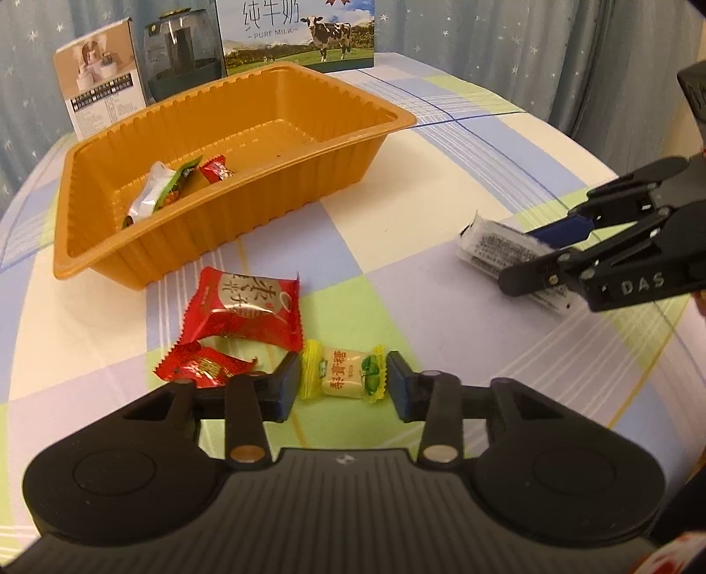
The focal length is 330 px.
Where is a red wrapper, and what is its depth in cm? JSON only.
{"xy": [229, 305], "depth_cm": 15.6}
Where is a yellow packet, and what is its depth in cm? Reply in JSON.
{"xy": [329, 371], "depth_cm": 15.8}
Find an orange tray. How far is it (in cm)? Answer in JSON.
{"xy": [298, 134], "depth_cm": 33.2}
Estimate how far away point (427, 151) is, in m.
0.315
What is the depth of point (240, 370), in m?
0.159
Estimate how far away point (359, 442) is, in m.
0.145
